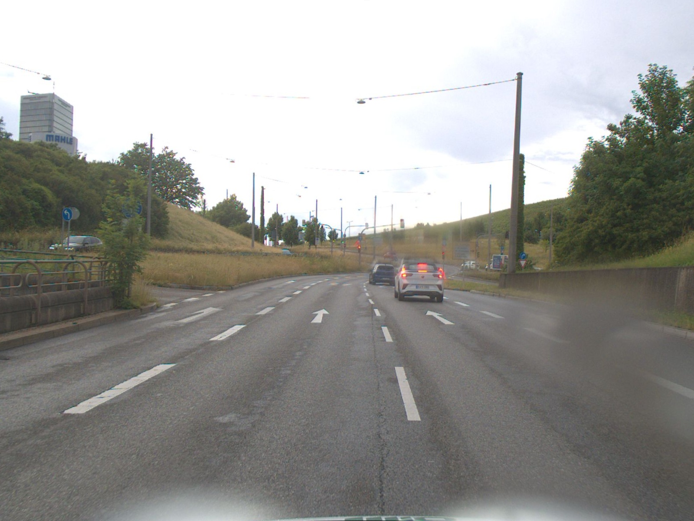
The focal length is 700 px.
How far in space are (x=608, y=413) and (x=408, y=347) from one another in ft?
17.5

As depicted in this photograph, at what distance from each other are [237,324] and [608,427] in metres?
10.6

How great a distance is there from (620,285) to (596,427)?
1775 centimetres

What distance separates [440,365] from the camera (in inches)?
382

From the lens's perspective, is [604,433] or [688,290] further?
[688,290]

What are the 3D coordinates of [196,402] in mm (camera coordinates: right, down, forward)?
(-1557, 1402, 7314)

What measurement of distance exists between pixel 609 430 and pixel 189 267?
28353mm

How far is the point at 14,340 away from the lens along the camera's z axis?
39.9 ft

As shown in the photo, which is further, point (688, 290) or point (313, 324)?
point (688, 290)

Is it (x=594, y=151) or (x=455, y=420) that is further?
(x=594, y=151)

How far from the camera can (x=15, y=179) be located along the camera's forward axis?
53.0 m

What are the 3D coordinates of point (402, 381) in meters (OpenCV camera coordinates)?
(0.68, 1.42, 8.60)

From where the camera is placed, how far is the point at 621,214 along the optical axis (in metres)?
29.9

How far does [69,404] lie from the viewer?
719cm

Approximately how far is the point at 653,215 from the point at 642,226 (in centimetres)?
57

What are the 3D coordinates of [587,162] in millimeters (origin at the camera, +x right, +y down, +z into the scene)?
(12209, -4764, 35305)

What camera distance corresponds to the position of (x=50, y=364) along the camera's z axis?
33.3 ft

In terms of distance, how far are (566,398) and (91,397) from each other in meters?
5.10

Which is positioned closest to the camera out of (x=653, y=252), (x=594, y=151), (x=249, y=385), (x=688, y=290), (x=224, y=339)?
(x=249, y=385)

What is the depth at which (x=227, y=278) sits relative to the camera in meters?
34.4

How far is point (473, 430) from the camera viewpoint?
6104 millimetres

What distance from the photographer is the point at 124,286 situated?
1884cm

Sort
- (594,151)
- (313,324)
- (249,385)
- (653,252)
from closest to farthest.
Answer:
(249,385)
(313,324)
(653,252)
(594,151)
